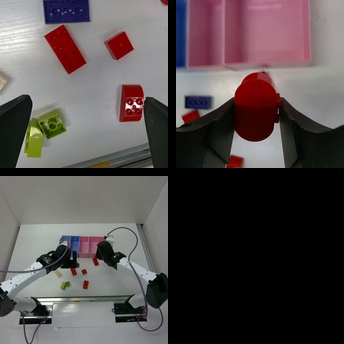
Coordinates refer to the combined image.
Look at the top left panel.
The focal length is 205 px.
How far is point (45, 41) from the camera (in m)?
0.29
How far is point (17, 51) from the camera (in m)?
0.29
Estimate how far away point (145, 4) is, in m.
0.32
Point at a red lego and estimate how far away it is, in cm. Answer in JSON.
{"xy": [132, 103], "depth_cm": 32.4}
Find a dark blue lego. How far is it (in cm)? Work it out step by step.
Pixel: (66, 10)
Edges: (44, 12), (89, 9)
Size in the image = sqrt((89 - 44)^2 + (12 - 9)^2) = 45 px
Real size: about 6.3 cm
Distance from the camera = focal length * real size / size in the image = 205 * 6.3 / 45 = 28.7 cm
